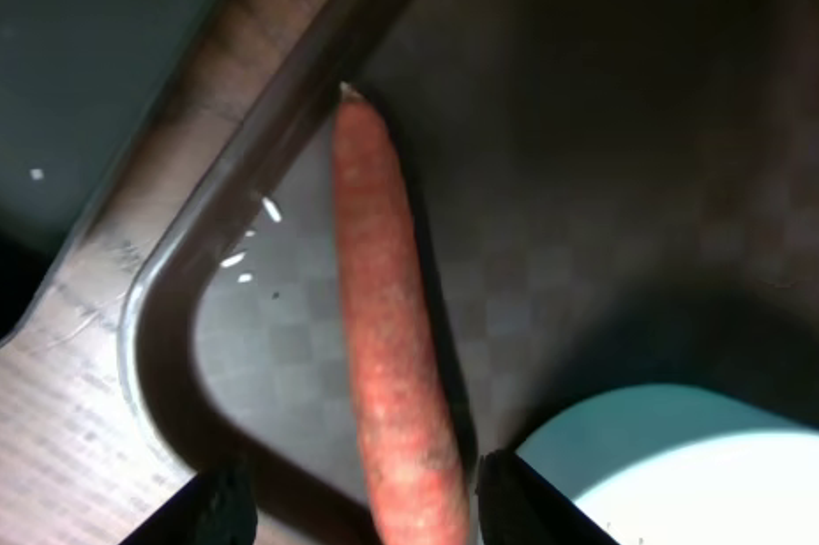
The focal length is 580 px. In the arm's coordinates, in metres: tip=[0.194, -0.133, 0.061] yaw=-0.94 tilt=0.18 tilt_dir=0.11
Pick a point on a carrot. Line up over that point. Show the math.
Carrot: pixel (392, 330)
Going straight down, the gripper lands at: (337, 346)
Offset right in the image: about 0.013 m
Offset up in the image: about 0.008 m
Image right, in the arm's axes = (cos(yaw), sin(yaw)) = (cos(-0.94), sin(-0.94)) = (0.590, -0.808)
Image up, in the arm's axes = (-sin(yaw), cos(yaw)) = (0.808, 0.590)
Move = offset right * image right + offset up * image up = 0.013 * (0.590, -0.808) + 0.008 * (0.808, 0.590) = (0.014, -0.006) m
Goal = tip + move = (0.194, -0.133) + (0.014, -0.006) = (0.208, -0.139) m
Length of the move = sqrt(0.014^2 + (-0.006)^2) = 0.015 m
Lined up before moving (within 0.02 m)? 0.015 < 0.02, so yes
